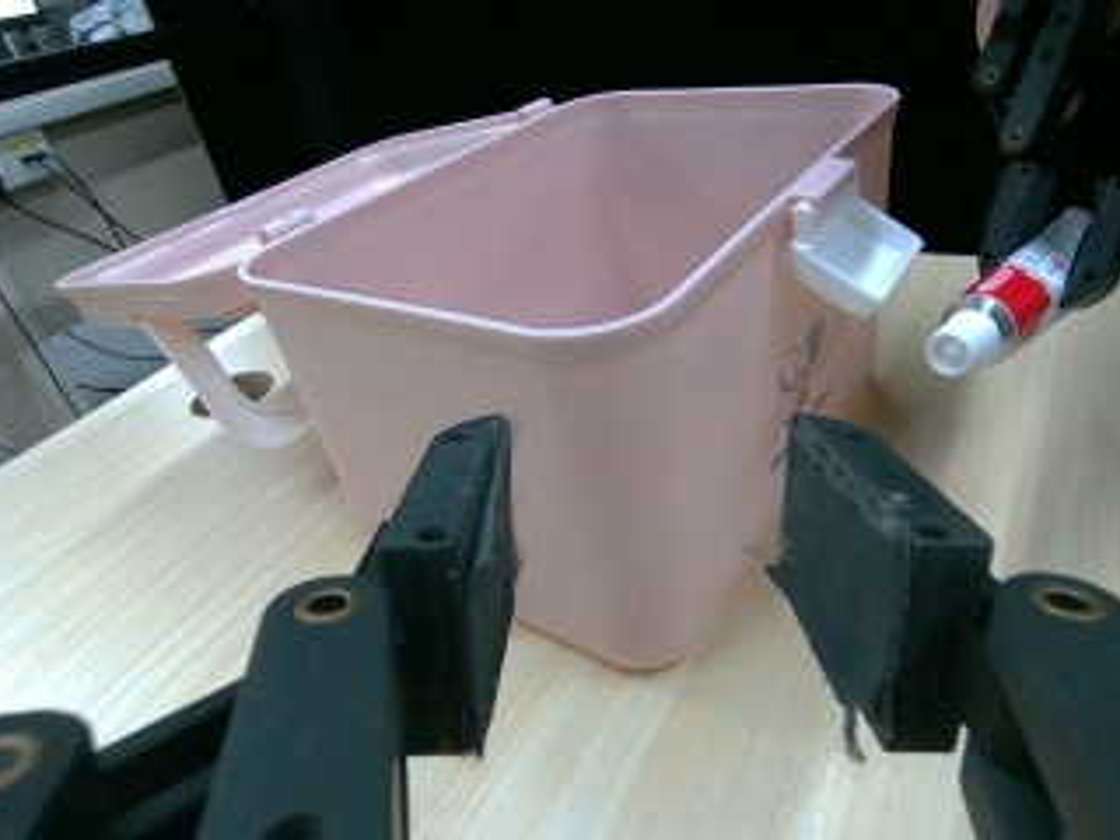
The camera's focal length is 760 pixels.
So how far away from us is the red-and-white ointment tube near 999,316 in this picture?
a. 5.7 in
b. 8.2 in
b
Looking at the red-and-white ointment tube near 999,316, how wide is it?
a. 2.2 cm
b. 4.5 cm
a
